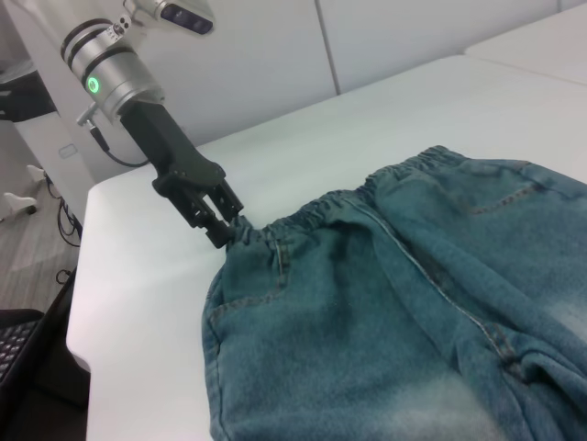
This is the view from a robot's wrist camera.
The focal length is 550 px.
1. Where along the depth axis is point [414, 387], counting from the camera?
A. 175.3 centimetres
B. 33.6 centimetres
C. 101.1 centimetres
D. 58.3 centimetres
B
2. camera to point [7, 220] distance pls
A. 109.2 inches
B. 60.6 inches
A
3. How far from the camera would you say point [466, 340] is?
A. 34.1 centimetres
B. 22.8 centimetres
A
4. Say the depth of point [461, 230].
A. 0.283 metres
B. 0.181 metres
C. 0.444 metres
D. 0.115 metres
C
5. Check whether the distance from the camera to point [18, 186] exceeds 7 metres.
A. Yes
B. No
B
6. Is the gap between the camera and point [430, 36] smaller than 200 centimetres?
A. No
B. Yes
B
